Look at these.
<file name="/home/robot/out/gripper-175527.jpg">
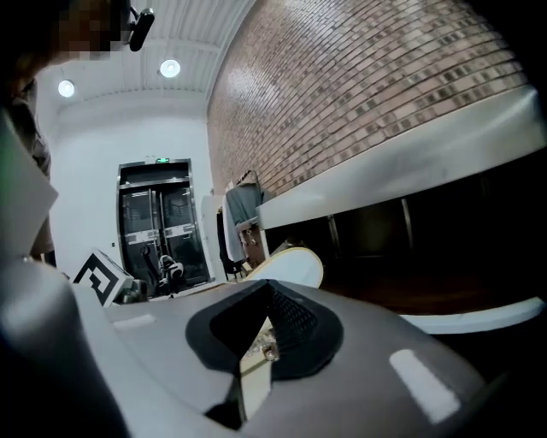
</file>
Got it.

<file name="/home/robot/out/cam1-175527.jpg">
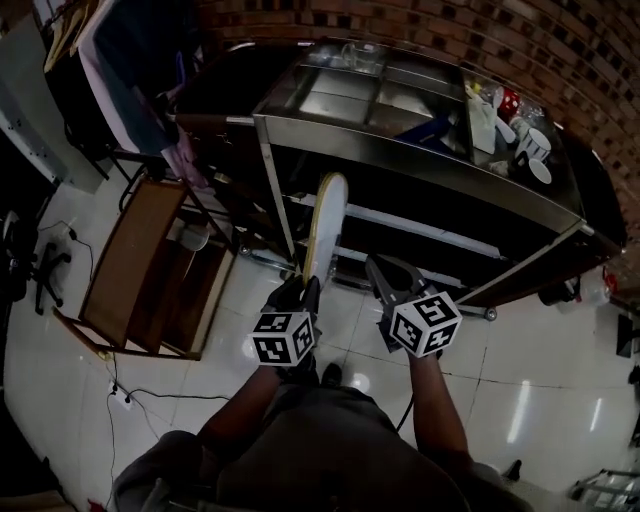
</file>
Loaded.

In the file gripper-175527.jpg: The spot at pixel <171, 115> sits 267 centimeters from the camera.
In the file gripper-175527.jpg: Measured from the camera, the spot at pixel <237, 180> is 182 centimeters away.
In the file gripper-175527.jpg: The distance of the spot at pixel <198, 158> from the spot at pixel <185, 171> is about 53 centimeters.
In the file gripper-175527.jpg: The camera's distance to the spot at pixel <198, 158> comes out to 313 centimeters.
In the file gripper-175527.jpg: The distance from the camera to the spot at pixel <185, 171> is 294 centimeters.
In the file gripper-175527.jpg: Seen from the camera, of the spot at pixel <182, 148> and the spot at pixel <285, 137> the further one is the spot at pixel <182, 148>.
